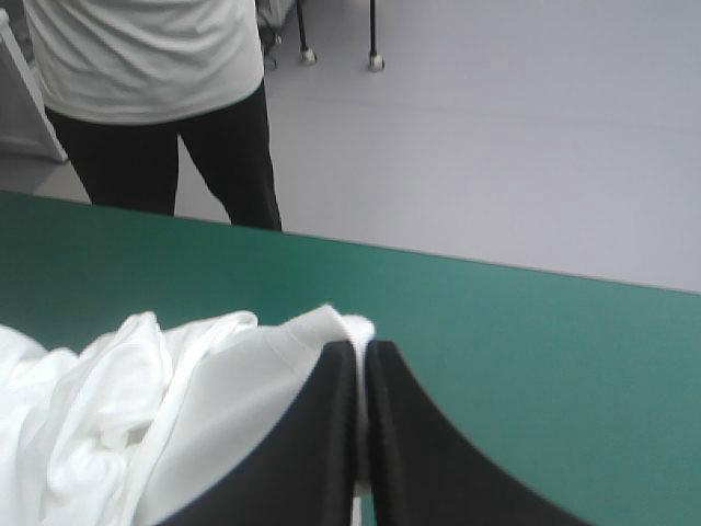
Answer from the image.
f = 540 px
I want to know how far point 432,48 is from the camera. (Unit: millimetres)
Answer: 2706 mm.
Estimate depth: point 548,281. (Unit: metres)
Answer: 0.722 m.
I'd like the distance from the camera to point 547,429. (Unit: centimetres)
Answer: 57.9 cm.
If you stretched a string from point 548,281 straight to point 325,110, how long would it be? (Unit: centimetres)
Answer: 179.7 cm.
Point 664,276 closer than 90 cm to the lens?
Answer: No.
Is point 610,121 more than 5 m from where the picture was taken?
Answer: No.
